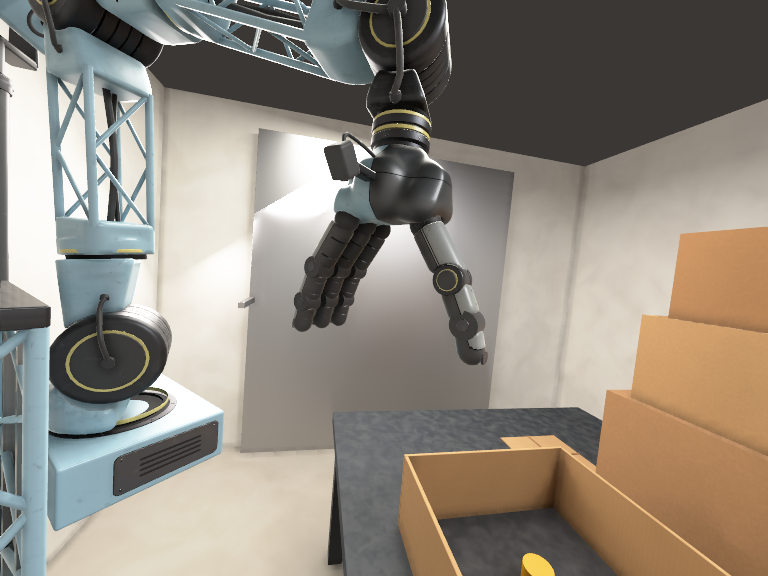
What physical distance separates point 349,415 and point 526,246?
222.3 centimetres

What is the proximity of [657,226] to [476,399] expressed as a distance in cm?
194.4

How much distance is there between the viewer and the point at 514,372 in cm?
286.2

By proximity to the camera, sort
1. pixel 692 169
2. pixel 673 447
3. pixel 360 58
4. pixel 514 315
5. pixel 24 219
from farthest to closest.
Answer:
1. pixel 514 315
2. pixel 692 169
3. pixel 24 219
4. pixel 673 447
5. pixel 360 58

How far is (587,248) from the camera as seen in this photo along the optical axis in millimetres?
2751

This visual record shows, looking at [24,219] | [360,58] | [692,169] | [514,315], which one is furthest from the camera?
[514,315]

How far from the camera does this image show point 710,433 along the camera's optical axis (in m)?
0.836

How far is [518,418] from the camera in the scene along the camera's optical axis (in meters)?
1.652

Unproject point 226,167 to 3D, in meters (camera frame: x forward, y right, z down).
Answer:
(2.206, -1.169, -0.894)

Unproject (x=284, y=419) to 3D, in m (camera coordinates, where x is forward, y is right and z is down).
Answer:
(2.353, -0.787, 1.041)

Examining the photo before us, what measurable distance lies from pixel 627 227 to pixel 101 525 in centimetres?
400.3

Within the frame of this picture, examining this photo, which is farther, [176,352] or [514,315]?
[514,315]

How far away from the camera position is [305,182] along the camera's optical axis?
2245 millimetres

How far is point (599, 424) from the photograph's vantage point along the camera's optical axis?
1.663 m

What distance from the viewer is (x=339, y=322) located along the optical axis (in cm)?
38.0

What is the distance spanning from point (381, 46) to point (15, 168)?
5.448 ft

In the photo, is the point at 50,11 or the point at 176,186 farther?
the point at 176,186

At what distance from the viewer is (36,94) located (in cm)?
118.8

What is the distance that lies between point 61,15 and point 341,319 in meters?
0.510

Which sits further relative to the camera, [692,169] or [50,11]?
[692,169]

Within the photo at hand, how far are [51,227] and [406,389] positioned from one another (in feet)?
7.728

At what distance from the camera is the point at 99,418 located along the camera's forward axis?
0.420m

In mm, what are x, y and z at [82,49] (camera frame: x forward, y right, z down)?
(379, -384, -304)
